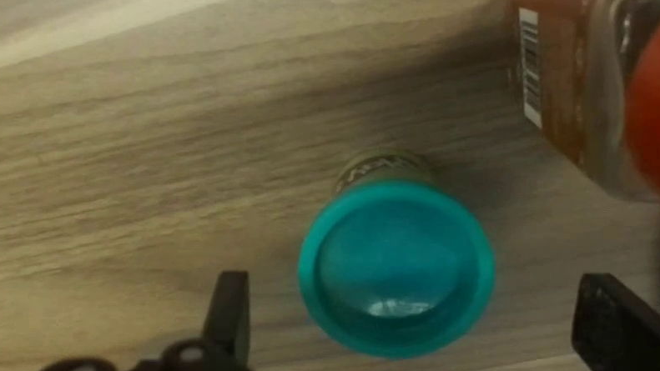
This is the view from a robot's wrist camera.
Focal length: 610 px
The picture puts point <123, 132> at a depth of 20.5 centimetres.
Between point <545, 76> and point <513, 294>, the one that lies farther from the camera is point <513, 294>.
The distance between the lens and the teal-lidded tub at pixel <396, 268> is 16.1 centimetres.
Point <482, 5> sits 18.7 centimetres from the camera.
Given point <460, 312> and point <574, 243>, the farther one from the lens is point <574, 243>.
